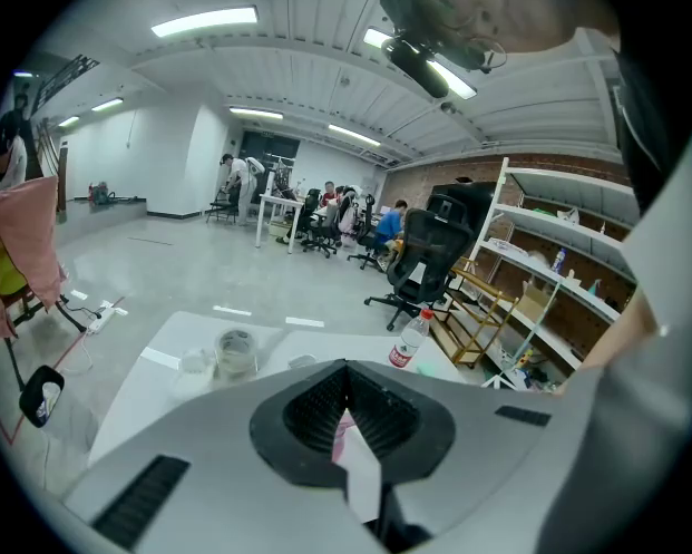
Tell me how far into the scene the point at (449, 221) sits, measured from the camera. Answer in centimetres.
about 101.3 centimetres

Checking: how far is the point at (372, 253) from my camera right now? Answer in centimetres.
about 329.9 centimetres

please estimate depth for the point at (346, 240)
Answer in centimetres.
about 460.6 centimetres

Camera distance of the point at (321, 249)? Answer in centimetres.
about 316.1 centimetres

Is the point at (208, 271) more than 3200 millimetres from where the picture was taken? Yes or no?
no

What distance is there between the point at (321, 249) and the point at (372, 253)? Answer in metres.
about 1.007 metres

